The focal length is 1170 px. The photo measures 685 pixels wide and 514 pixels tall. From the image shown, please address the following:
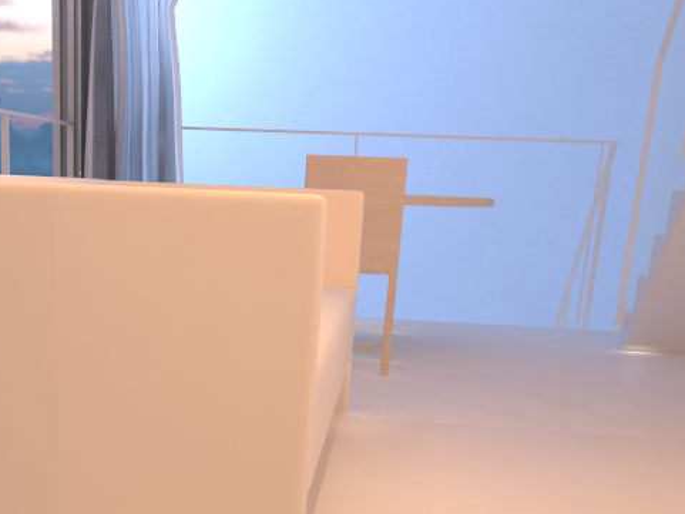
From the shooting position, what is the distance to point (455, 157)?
9551 millimetres

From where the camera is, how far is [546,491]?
152 cm

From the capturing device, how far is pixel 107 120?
3323 millimetres

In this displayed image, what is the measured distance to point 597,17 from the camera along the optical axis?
31.0ft

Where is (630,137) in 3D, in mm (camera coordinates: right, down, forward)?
(2059, -769, 9491)

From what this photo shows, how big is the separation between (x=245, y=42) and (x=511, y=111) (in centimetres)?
203

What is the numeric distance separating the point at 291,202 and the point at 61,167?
2529 mm

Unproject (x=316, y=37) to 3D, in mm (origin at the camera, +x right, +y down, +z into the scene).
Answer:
(-223, -1516, 9558)

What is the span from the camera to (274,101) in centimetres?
959

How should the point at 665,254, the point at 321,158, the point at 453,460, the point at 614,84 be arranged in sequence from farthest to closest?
the point at 614,84, the point at 665,254, the point at 321,158, the point at 453,460

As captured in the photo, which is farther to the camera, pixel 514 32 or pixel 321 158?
pixel 514 32

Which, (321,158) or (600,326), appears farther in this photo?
(600,326)

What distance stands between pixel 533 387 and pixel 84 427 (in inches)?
58.5

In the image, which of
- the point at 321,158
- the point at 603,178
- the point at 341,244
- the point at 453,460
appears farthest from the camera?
the point at 603,178

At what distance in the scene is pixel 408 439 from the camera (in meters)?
1.80

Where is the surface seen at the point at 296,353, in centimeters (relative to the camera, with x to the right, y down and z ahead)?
(-4, 8, 101)

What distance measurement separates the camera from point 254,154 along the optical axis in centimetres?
962

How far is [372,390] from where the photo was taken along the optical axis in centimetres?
223

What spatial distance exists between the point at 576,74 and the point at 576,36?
25 cm

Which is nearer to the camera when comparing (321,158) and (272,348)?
(272,348)

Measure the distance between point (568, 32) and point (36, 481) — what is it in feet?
28.9

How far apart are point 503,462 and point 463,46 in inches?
316

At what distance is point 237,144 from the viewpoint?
31.6 feet
